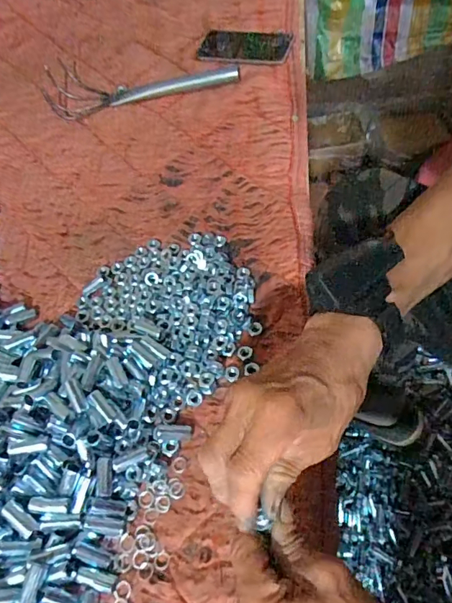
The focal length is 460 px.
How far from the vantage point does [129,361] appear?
45.5 centimetres

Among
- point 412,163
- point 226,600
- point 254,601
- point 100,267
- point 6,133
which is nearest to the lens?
point 254,601

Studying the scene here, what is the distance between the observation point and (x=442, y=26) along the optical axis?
3.359ft

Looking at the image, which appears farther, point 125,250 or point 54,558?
point 125,250

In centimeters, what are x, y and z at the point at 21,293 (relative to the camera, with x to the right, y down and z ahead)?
(-24.6, -1.0, 54.8)

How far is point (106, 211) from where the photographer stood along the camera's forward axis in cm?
60.7

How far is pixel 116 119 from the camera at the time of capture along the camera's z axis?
69.3 cm

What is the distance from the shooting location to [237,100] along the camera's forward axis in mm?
688

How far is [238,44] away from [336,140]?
603 mm

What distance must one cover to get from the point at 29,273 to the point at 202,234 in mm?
220

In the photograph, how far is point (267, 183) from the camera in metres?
0.607

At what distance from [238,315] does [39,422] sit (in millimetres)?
225

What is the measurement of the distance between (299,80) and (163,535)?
653 mm

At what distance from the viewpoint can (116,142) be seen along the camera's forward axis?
2.207ft

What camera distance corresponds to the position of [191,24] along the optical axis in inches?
30.46

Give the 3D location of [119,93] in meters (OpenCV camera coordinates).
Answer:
(-0.166, -0.325, 0.710)

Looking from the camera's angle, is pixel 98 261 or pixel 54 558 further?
pixel 98 261

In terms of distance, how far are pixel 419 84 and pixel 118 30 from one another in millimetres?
752

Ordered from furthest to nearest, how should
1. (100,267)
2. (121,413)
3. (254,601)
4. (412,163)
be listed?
(412,163) → (100,267) → (121,413) → (254,601)

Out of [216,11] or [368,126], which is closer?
[216,11]

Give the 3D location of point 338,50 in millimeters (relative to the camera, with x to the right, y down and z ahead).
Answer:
(255, -567, 1030)

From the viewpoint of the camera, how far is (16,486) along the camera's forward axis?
394 mm

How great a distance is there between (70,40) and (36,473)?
72.2 centimetres
